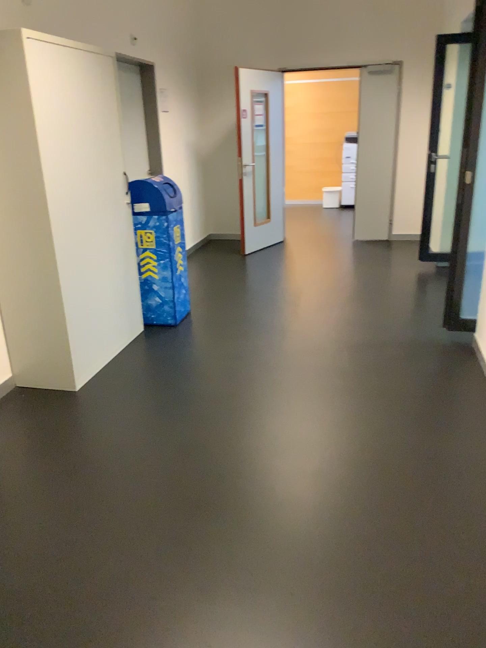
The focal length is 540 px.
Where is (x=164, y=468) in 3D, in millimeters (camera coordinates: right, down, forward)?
(-345, 675, 2389)

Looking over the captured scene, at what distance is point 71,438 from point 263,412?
0.98 m

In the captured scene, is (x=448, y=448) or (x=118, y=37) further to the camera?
(x=118, y=37)

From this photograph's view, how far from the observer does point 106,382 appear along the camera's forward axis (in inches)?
127

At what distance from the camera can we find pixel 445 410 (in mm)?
2771

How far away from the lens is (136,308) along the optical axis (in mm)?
3928

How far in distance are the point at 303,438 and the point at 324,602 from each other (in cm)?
94

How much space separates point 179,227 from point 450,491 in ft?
8.73

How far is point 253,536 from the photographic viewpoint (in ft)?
6.49

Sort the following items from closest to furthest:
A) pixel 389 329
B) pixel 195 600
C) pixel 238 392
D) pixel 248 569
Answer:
pixel 195 600, pixel 248 569, pixel 238 392, pixel 389 329

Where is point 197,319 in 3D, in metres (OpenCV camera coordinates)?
(-0.35, 0.02, 4.21)

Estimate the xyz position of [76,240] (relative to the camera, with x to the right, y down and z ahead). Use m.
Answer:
(-0.94, -0.43, 3.03)

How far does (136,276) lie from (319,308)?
146cm

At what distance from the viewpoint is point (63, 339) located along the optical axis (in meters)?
3.02

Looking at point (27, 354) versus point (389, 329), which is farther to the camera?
point (389, 329)

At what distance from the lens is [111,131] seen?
10.8 ft

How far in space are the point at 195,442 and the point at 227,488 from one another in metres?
0.39

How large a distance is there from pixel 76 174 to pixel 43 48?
2.09 feet

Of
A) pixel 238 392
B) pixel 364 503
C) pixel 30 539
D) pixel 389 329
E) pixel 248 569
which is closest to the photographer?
pixel 248 569

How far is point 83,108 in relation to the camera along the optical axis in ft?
9.88

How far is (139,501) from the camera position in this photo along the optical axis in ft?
7.15

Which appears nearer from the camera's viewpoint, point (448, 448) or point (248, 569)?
point (248, 569)

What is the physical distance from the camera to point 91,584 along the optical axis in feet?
5.84
